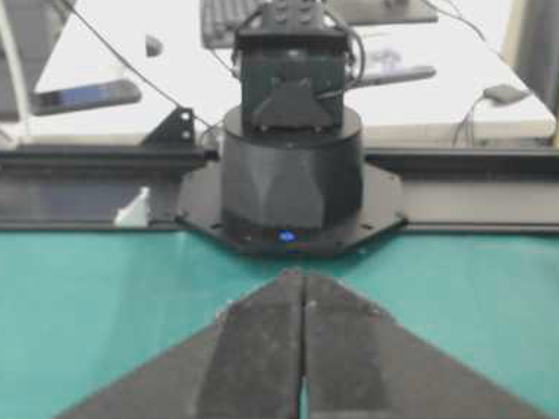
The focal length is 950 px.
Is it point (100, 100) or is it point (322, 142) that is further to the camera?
point (100, 100)

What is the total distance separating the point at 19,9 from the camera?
312.1 centimetres

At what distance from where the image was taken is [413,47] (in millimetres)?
1349

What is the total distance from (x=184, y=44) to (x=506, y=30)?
1.271 meters

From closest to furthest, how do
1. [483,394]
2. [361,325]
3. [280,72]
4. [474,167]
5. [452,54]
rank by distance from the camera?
1. [483,394]
2. [361,325]
3. [280,72]
4. [474,167]
5. [452,54]

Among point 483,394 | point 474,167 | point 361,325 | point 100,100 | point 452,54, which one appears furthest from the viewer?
point 452,54

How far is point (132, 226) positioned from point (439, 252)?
0.263 meters

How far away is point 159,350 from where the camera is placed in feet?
2.173

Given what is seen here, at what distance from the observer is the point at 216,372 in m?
0.107

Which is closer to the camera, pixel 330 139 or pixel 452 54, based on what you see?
pixel 330 139

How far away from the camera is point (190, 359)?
0.111 m

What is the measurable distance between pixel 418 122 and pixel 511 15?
138.7cm

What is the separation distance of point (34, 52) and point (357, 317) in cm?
319.8

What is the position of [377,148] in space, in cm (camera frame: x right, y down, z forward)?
(9.9, -6.1, 96.2)

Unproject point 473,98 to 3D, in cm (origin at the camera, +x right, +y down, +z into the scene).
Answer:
(23.8, -13.6, 117.9)

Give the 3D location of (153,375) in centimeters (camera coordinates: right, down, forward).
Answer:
(-1.4, 1.9, 10.6)

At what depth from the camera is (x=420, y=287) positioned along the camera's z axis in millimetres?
745

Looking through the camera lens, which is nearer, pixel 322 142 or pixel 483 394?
pixel 483 394

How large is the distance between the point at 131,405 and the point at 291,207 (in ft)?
2.250

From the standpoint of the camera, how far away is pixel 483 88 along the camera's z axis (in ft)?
3.974

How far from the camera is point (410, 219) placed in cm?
84.2

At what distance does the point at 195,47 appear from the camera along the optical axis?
1.331 metres

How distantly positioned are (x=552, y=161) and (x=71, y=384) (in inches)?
21.53
